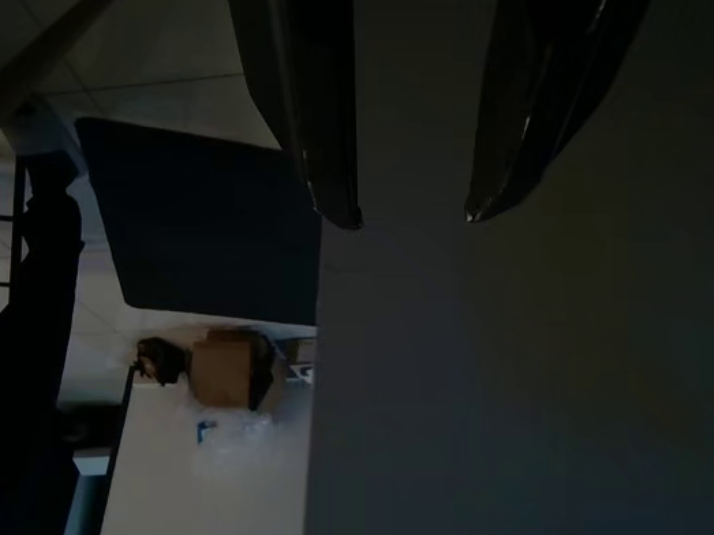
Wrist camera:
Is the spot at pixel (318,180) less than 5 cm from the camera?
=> Nope.
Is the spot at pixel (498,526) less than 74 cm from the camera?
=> Yep.
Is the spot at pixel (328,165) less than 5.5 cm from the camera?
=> Nope.
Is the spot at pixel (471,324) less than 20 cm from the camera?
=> Nope.
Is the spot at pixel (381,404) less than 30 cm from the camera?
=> Nope.
